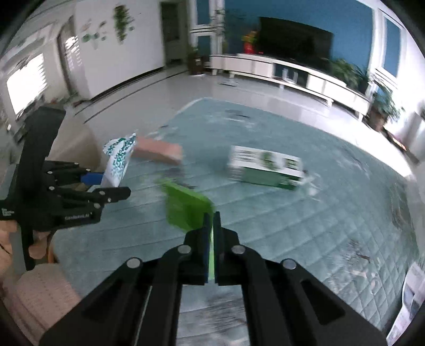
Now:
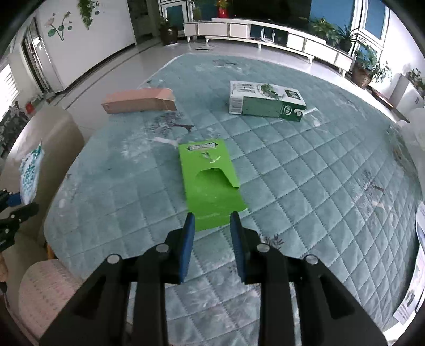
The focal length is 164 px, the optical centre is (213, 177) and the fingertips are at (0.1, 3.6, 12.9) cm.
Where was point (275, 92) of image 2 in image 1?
[274, 162]
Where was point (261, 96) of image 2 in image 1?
[259, 167]
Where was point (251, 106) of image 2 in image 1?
[249, 176]
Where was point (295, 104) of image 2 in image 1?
[291, 175]
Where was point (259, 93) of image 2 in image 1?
[258, 163]
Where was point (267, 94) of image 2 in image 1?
[266, 164]
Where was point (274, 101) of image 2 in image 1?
[270, 172]
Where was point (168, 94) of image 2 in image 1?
[176, 151]
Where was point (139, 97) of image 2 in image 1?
[150, 149]
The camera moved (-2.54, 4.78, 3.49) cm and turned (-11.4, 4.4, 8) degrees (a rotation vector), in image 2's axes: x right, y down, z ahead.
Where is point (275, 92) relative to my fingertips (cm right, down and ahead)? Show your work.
Match in image 1: (274, 162)
Lens distortion: too large to triangulate
Depth by eye ≈ 22.8 cm
Right of the camera ≈ 10.3 cm
Down from the camera ≈ -13.9 cm
From the fingertips = (right, down, depth) − fingertips = (10.3, -13.9, 22.8) − (0.1, 3.6, 12.9) = (10.2, -17.5, 9.9) cm
Between the fingers? no
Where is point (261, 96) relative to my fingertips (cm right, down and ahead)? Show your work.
Match in image 1: (259, 167)
Lens distortion: too large to triangulate
Depth by eye ≈ 22.3 cm
Right of the camera ≈ 7.5 cm
Down from the camera ≈ -12.4 cm
From the fingertips = (right, down, depth) − fingertips = (7.5, -12.4, 22.3) − (0.1, 3.6, 12.9) = (7.4, -16.0, 9.4) cm
Between the fingers? no
